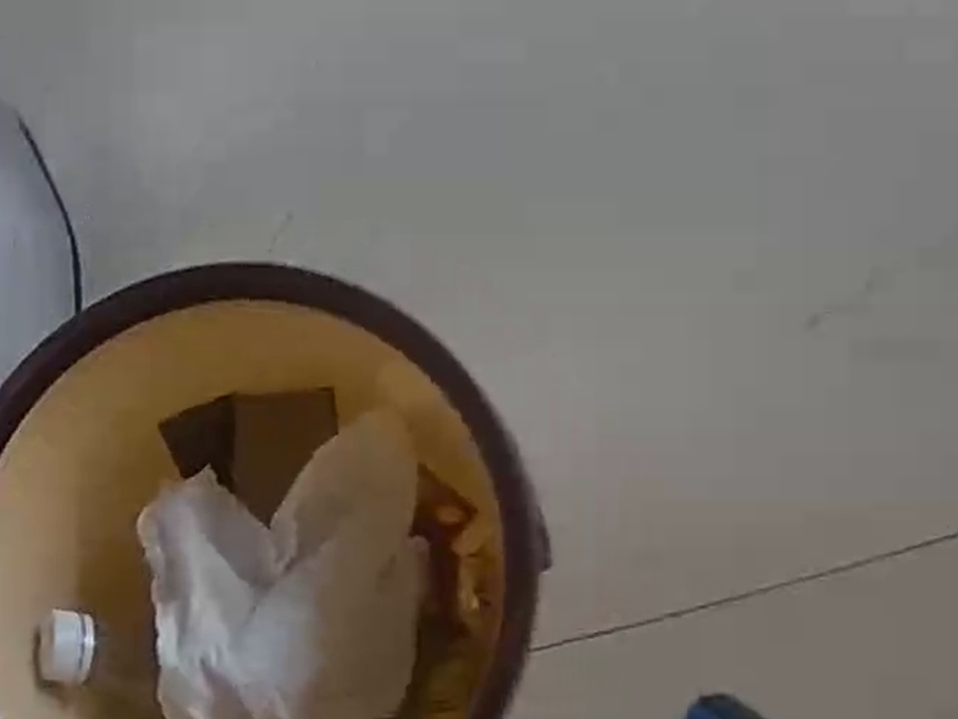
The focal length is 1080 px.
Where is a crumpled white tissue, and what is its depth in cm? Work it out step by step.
Pixel: (277, 623)
Edges: (156, 654), (427, 560)
Size in pixels = sqrt((427 - 156)**2 + (654 - 560)**2) = 287 px
True size ~ 13.0 cm
Distance from the camera = focal length * true size / size in pixels = 1080 * 13.0 / 287 = 48.9 cm
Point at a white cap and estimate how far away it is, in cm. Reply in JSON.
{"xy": [68, 647], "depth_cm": 46.7}
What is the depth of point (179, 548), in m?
0.48
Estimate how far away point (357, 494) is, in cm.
48.8
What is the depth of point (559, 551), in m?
0.65
